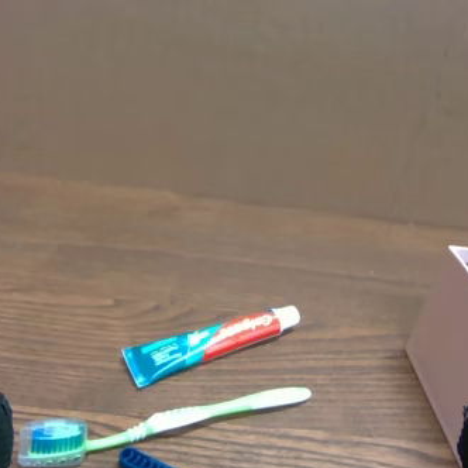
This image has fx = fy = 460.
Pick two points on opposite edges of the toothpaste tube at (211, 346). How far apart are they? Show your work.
Actual size: about 14.1 cm
Edges: (128, 369), (297, 323)
Size in the image = sqrt((297 - 128)^2 + (369 - 323)^2) = 175 px
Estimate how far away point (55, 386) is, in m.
0.306
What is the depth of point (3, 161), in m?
0.589
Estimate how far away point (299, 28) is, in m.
0.514
